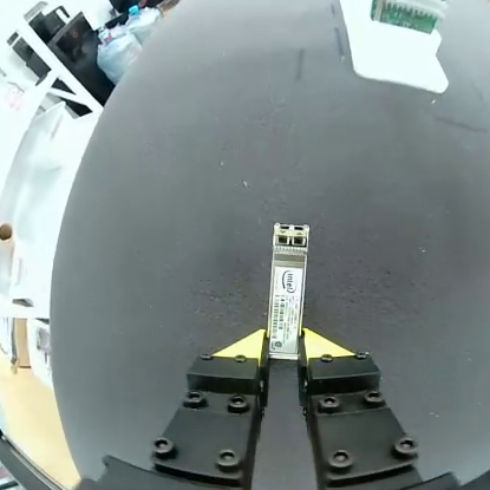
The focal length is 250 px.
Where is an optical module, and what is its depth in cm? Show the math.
Pixel: (286, 291)
Edges: (269, 290), (303, 293)
Span in pixels = √((303 − 269)² + (293 − 290)²) = 34 px
Physical span ≈ 1.4 cm
Depth = focal length × physical span ÷ span in pixels = 250 × 1.4 ÷ 34 = 10.3 cm
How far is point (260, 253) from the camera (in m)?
0.129
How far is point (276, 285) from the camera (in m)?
0.102
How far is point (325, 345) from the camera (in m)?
0.090
